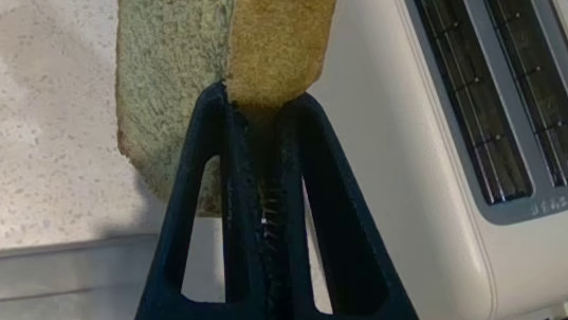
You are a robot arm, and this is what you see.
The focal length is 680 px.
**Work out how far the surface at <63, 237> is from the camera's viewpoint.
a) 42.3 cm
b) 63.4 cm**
a)

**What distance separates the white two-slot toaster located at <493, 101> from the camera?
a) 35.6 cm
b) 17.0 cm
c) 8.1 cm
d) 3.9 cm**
a)

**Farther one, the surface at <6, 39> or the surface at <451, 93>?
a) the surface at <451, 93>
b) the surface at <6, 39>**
b)

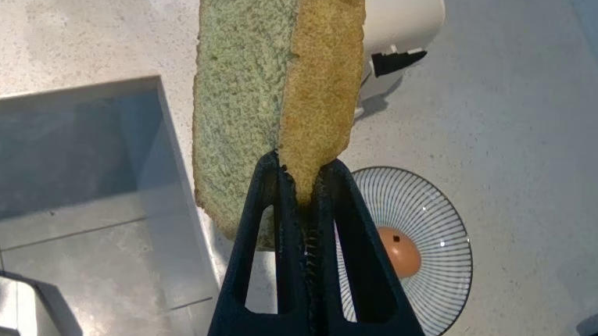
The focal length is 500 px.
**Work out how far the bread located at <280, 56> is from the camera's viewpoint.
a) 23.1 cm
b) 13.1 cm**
b)

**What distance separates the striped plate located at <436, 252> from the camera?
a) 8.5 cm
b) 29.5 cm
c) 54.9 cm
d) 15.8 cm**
c)

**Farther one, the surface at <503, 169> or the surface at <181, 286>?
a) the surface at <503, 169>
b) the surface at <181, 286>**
b)

